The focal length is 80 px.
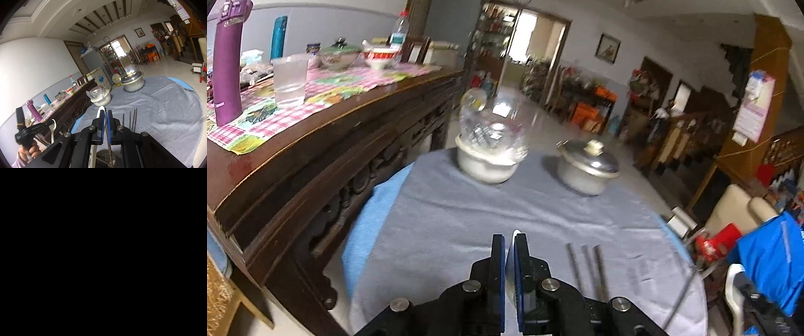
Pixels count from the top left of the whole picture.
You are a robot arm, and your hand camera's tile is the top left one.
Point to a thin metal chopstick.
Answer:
[108, 140]

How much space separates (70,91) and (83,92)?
20.2cm

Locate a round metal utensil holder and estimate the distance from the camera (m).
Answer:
[103, 155], 0.182 m

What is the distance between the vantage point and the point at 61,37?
6.974ft

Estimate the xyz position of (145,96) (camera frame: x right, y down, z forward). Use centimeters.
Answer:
(26.1, 3.3, 46.4)

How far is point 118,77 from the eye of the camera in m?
2.77

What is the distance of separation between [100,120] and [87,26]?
3.73m

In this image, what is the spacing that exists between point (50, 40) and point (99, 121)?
2.90 m

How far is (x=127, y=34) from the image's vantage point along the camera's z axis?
141.73 inches

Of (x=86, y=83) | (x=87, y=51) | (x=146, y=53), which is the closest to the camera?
(x=86, y=83)

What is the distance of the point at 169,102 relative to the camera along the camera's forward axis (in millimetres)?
301

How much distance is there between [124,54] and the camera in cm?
444.8

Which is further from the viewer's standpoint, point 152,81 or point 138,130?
point 152,81

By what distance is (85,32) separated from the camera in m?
2.99

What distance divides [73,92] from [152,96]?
803 millimetres

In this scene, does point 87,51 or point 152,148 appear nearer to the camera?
point 152,148

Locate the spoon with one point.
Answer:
(53, 129)

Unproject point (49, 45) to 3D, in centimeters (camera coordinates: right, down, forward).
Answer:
(-164.7, -135.3, 164.8)

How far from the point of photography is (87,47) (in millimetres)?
2920

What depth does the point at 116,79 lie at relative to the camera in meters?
2.77
